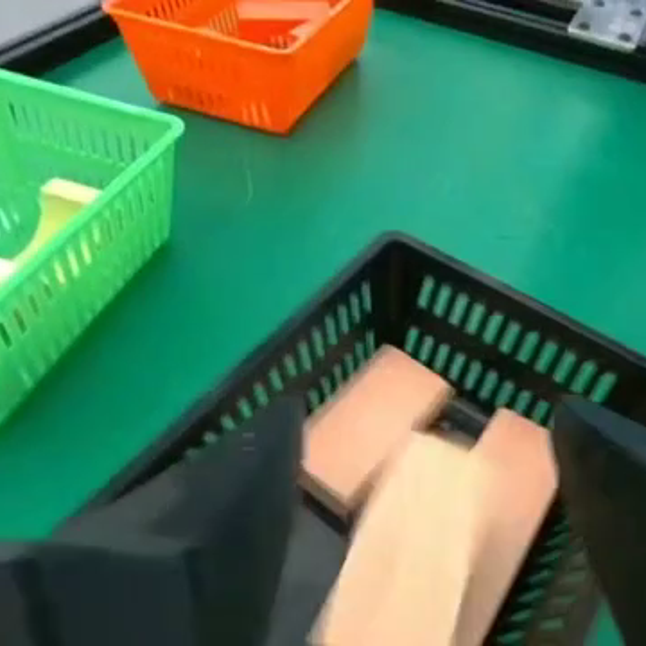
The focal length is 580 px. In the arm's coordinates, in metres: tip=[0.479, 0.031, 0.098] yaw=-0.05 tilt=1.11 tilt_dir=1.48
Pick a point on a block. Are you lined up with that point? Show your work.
Block: at (442, 521)
Spot straight below the gripper: (395, 540)
Error right in the image ≈ 0.013 m
Error up in the image ≈ 0.007 m
Image right, in the arm's axes = (cos(yaw), sin(yaw)) = (cos(-0.05), sin(-0.05)) = (0.999, -0.050)
Image up, in the arm's axes = (-sin(yaw), cos(yaw)) = (0.050, 0.999)
Move = error right * image right + error up * image up = 0.013 * (0.999, -0.050) + 0.007 * (0.050, 0.999) = (0.013, 0.006) m
Goal = tip + move = (0.479, 0.031) + (0.013, 0.006) = (0.492, 0.037) m
Length of the move = sqrt(0.013^2 + 0.006^2) = 0.014 m
Lined up (within 0.02 m)? 0.014 < 0.02, so yes
